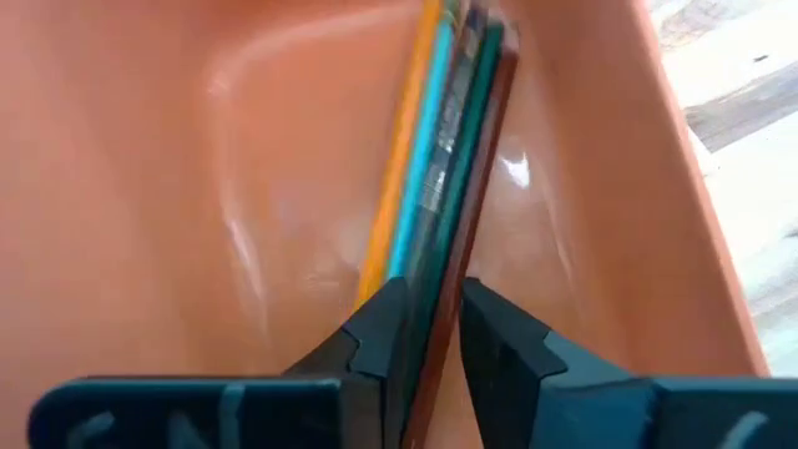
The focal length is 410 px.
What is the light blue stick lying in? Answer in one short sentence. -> The light blue stick is lying in an orange container.
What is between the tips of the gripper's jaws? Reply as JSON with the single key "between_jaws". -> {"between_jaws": "dark red pencil-like stick"}
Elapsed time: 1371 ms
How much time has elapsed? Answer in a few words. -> 1371 ms
does the pencils at 429,162 fall within 7 centimetres of gripper tips
True or false? -> true
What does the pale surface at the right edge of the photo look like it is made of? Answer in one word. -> Wood
How far sideways must you move the gripper to be aligned with the orange bin at 151,187 in centimetres? -> 9.0 left
With 4 centimetres more along my pointing direction, would I still be short of the orange bin at 151,187? True or false? -> false
